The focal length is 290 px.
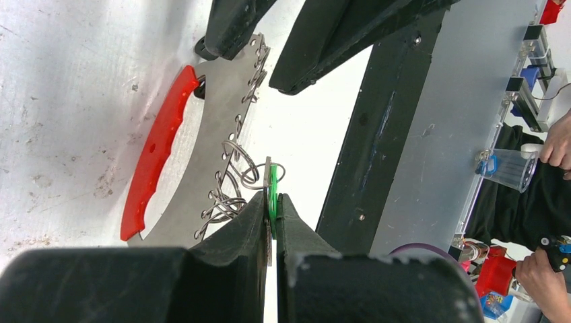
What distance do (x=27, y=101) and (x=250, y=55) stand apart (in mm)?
123

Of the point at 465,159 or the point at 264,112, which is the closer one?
the point at 264,112

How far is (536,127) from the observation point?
86.9 centimetres

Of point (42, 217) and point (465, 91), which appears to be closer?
point (42, 217)

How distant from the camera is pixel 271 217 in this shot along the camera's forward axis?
124 millimetres

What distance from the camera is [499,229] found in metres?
0.90

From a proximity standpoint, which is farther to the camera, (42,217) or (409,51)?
(409,51)

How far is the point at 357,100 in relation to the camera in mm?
331

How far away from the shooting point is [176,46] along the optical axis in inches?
7.70

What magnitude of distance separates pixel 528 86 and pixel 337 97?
729mm

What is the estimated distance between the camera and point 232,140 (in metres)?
0.16

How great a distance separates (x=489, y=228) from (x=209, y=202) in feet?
3.37

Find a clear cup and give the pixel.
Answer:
[508, 168]

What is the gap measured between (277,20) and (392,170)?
27.4 cm

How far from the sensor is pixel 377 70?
1.116ft

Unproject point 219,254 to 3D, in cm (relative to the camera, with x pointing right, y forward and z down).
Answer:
(-1.6, 7.3, 2.2)

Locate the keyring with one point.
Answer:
(254, 176)

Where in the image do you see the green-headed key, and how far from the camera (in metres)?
(272,185), 0.126 metres

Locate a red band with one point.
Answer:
[158, 151]

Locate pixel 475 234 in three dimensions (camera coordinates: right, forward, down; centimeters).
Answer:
(60.2, 90.5, 21.8)

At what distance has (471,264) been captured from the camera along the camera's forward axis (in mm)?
793
